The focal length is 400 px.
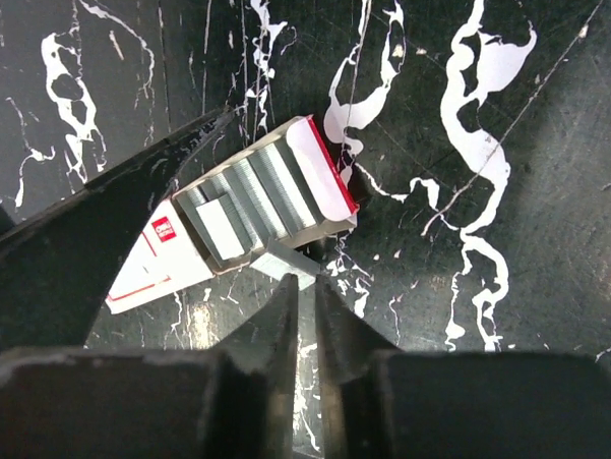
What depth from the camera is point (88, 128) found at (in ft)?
0.596

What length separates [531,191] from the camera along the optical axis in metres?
0.129

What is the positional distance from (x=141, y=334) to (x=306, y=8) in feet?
0.608

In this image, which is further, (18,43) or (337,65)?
(18,43)

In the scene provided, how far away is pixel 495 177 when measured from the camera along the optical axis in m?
0.131

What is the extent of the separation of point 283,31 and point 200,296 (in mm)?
126

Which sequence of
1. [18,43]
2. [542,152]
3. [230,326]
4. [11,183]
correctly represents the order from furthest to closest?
[11,183], [18,43], [542,152], [230,326]

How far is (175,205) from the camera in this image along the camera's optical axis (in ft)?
0.550

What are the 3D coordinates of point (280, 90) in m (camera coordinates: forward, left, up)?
(0.145, 0.009, 0.050)

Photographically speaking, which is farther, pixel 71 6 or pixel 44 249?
pixel 71 6

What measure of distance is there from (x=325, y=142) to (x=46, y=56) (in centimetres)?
13.1

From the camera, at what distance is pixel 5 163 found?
0.209m

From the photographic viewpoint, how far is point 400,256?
15.4 centimetres

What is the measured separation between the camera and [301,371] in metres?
0.193

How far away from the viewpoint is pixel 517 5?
0.112m

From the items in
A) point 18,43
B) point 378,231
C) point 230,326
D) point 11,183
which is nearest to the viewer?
point 230,326

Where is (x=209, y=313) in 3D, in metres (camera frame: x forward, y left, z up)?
(0.200, 0.048, -0.042)

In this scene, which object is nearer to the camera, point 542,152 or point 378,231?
point 542,152

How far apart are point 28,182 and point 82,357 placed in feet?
0.711

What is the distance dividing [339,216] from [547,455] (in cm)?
11.6

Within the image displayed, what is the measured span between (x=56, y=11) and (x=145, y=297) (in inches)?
5.01

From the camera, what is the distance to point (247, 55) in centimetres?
14.5

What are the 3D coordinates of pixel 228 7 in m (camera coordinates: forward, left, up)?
(0.140, 0.027, 0.078)
